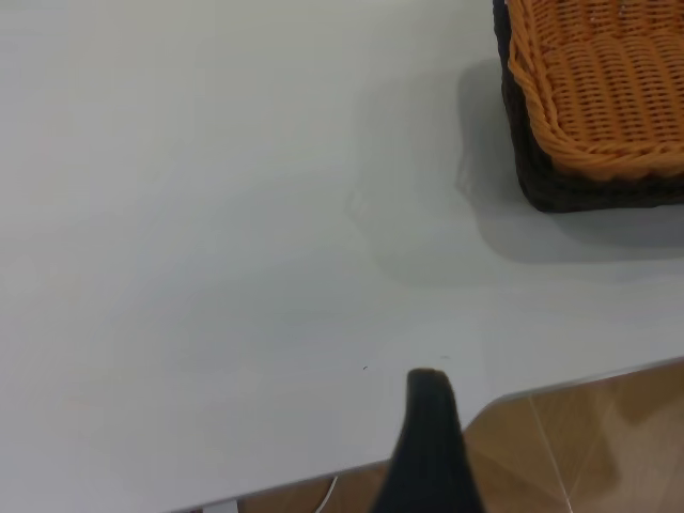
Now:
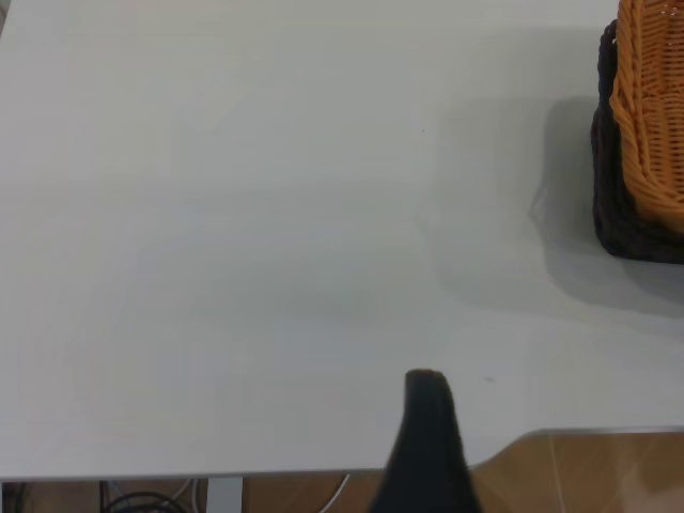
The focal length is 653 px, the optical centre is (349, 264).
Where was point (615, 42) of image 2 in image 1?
[506, 3]
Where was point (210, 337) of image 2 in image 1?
[159, 371]
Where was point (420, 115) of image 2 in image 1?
[332, 107]
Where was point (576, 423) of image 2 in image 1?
[536, 384]
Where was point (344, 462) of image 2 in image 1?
[317, 469]
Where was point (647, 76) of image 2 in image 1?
[545, 30]
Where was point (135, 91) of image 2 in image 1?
[35, 133]
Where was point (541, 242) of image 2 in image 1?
[472, 212]
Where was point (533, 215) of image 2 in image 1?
[460, 187]
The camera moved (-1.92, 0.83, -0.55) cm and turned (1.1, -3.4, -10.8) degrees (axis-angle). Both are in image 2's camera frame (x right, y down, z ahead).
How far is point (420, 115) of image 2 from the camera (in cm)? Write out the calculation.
In image 1: (332, 107)
Lens distortion: small
Without the rotation = (332, 107) rotated by (-1.1, 3.4, 10.8) degrees = (399, 123)
Shift in x = 399 - 420 = -21 px
Pixels from centre = 399 - 349 = 50 px
Depth = (focal length * move right - pixels from centre * move ahead) / shift = (653 * (-1.92) - 50 * (-0.55)) / (-21) = (-1253.76 - (-27.5)) / (-21) = -1226.26 / (-21) = 58.4 cm
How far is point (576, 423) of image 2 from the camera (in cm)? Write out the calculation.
In image 1: (536, 384)
Lens distortion: small
Without the rotation = (536, 384) rotated by (-1.1, 3.4, 10.8) degrees = (552, 437)
Shift in x = 552 - 576 = -24 px
Pixels from centre = 552 - 349 = 203 px
Depth = (focal length * move right - pixels from centre * move ahead) / shift = (653 * (-1.92) - 203 * (-0.55)) / (-24) = (-1253.76 - (-111.65)) / (-24) = -1142.11 / (-24) = 47.6 cm
